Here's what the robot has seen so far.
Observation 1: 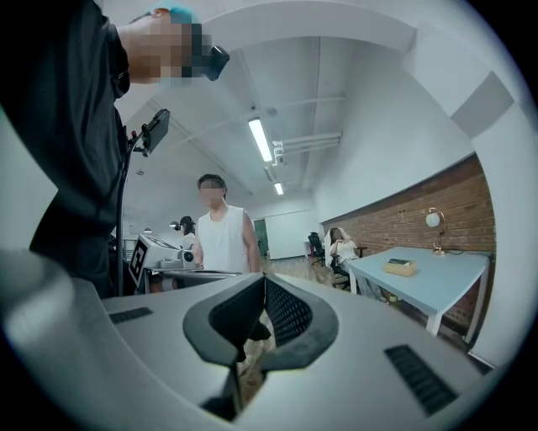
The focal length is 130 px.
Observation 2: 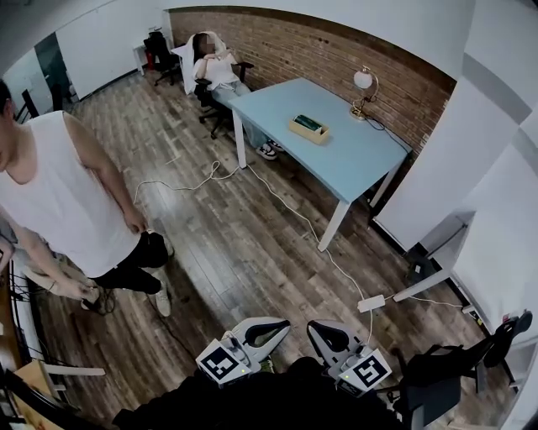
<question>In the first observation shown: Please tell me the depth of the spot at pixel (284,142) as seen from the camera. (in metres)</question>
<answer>2.20 meters</answer>
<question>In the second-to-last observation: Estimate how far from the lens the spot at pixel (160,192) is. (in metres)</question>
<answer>3.87 meters</answer>
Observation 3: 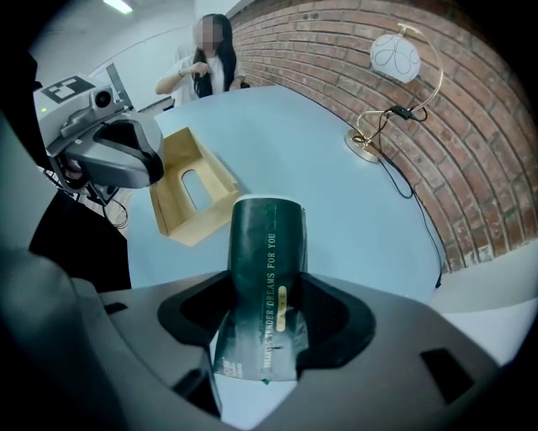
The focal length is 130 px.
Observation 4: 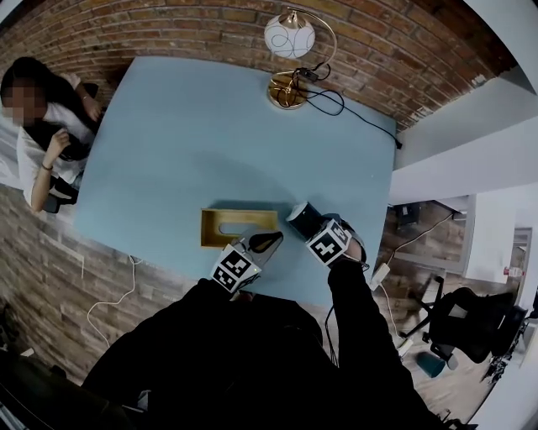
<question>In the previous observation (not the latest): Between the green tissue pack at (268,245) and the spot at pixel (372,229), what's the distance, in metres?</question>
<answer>0.29 meters</answer>
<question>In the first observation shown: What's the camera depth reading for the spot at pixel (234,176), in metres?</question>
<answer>4.10 meters</answer>
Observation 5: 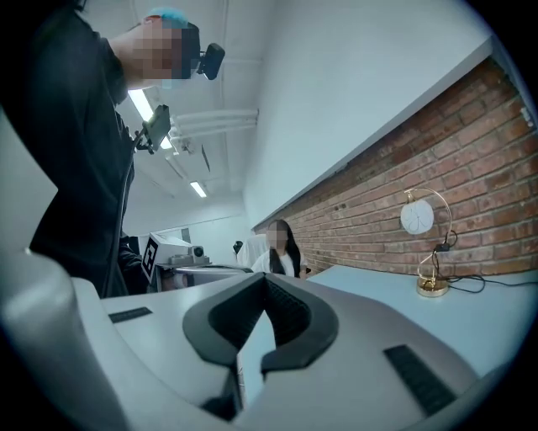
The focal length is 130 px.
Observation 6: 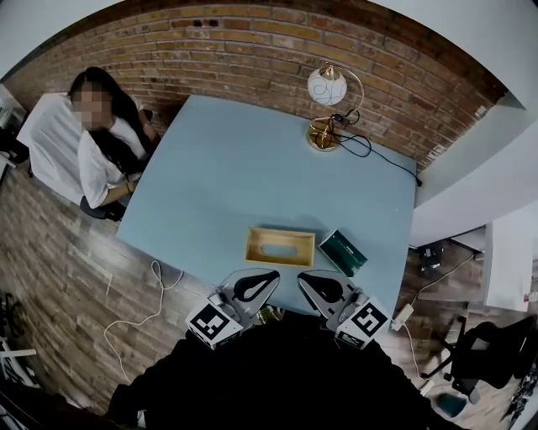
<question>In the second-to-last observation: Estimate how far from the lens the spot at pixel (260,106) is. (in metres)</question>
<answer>1.52 meters</answer>
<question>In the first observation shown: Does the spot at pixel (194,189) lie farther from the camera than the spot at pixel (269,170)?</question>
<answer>yes</answer>
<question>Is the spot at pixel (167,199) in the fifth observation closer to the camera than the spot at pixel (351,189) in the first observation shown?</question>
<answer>no</answer>
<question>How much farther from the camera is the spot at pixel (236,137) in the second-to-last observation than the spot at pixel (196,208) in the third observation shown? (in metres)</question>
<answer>2.10 meters</answer>
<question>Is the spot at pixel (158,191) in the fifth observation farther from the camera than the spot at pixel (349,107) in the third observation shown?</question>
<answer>yes</answer>
